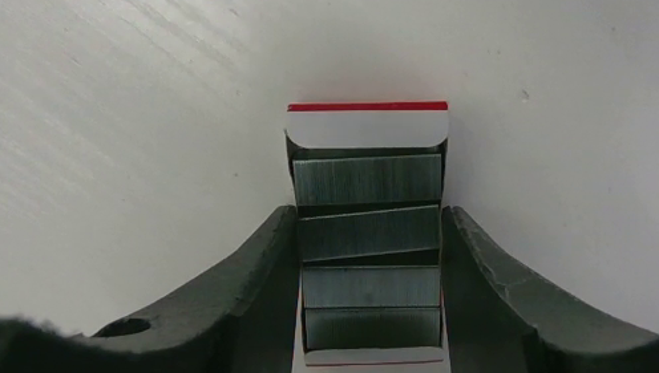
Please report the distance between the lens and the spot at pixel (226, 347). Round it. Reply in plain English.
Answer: Roughly 0.07 m.
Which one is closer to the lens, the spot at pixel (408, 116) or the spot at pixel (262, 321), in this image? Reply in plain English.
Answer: The spot at pixel (262, 321), by the look of it.
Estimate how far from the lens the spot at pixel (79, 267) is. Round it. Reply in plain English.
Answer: About 0.16 m.
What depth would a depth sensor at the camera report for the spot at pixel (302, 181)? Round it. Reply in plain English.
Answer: The spot at pixel (302, 181) sits about 0.14 m away.
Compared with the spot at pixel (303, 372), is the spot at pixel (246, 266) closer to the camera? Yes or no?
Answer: Yes.
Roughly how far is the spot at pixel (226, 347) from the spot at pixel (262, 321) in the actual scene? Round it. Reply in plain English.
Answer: About 0.02 m, straight-line.
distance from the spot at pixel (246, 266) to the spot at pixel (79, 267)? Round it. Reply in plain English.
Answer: Estimated: 0.08 m.
